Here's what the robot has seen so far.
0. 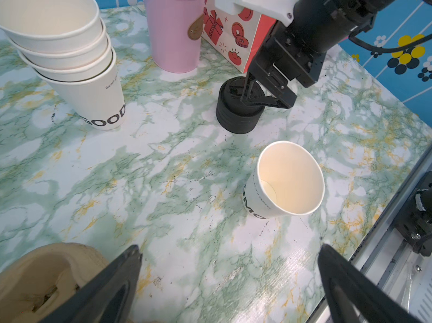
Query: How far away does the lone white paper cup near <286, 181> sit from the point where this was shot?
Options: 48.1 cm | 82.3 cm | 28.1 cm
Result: 28.1 cm
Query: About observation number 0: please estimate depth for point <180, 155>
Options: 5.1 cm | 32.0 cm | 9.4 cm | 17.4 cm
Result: 32.0 cm
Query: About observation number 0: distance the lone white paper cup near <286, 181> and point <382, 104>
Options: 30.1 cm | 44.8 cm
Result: 44.8 cm
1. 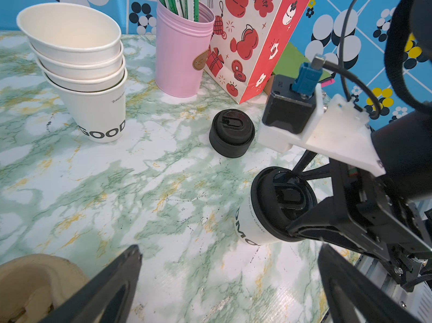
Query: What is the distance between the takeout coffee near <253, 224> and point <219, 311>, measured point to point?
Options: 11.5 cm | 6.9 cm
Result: 11.5 cm
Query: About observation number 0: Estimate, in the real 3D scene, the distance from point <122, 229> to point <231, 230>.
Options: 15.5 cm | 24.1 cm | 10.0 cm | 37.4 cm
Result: 15.5 cm
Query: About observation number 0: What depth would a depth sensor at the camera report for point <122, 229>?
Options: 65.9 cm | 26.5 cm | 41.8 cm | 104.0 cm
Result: 26.5 cm
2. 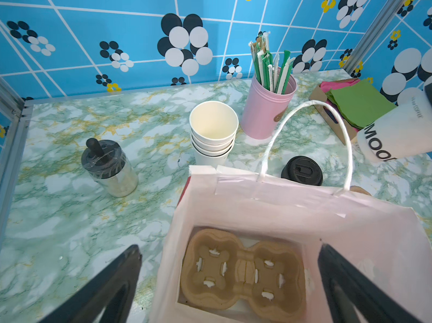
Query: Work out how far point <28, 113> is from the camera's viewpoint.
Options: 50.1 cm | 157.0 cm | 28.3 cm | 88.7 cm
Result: 50.1 cm
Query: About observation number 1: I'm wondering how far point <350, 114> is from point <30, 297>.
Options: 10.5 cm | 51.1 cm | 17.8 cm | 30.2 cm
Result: 30.2 cm
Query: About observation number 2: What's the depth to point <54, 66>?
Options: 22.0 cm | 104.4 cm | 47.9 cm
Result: 47.9 cm
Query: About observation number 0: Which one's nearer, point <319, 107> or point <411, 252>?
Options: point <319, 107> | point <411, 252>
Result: point <411, 252>
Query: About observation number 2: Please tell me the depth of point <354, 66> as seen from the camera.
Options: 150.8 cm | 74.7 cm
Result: 74.7 cm
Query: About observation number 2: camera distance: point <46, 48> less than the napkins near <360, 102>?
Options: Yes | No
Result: Yes
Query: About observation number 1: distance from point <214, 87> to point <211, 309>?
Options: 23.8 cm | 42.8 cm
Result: 42.8 cm
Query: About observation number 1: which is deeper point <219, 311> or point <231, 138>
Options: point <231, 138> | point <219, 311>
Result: point <231, 138>
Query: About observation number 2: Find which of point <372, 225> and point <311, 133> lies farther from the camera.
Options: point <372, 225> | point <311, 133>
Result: point <311, 133>
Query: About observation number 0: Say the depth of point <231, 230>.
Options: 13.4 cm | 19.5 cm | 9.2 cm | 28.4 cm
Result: 28.4 cm
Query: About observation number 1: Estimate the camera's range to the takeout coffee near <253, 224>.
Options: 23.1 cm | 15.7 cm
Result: 23.1 cm
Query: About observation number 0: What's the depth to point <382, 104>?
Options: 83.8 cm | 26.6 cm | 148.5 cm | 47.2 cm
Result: 47.2 cm
